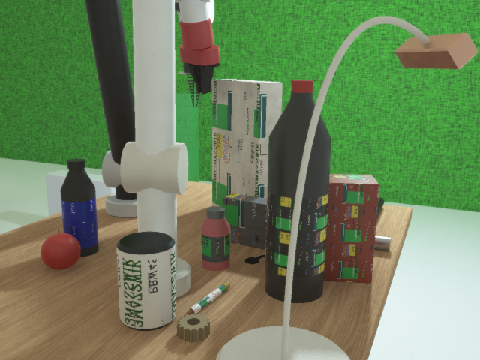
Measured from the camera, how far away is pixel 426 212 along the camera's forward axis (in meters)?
3.48

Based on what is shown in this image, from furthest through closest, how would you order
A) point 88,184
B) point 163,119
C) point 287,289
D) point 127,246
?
point 88,184, point 163,119, point 127,246, point 287,289

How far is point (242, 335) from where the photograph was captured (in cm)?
58.2

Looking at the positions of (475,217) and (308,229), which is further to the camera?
(475,217)

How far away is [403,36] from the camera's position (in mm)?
3452

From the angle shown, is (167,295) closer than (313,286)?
Yes

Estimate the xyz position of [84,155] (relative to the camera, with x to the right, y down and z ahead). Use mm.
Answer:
(-1521, -238, 4786)

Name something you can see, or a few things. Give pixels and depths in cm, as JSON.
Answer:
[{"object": "bottle", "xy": [79, 207], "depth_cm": 83.6}, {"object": "gear", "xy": [193, 328], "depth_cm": 59.8}]

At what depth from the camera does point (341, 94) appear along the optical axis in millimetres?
3703

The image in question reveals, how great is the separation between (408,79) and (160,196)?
3197mm

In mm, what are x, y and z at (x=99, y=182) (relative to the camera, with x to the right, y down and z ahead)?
(-781, 15, 2721)

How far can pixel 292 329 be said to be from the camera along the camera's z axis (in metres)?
0.60

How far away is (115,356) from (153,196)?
0.21 meters

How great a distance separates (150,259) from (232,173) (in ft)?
1.61

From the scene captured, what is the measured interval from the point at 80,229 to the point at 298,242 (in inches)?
15.48

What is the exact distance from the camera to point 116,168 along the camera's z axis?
1061 mm

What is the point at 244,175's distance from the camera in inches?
40.35

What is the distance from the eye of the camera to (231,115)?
1047 mm
